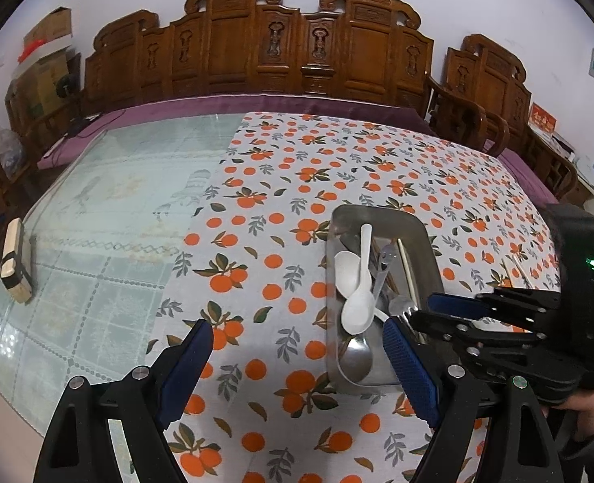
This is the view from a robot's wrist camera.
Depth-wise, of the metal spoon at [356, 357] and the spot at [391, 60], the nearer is the metal spoon at [356, 357].
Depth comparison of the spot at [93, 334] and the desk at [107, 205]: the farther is the desk at [107, 205].
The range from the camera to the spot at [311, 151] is 48.3 cm.
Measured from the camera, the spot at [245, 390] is 20.3 cm away.
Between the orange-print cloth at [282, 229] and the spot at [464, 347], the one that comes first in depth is the spot at [464, 347].
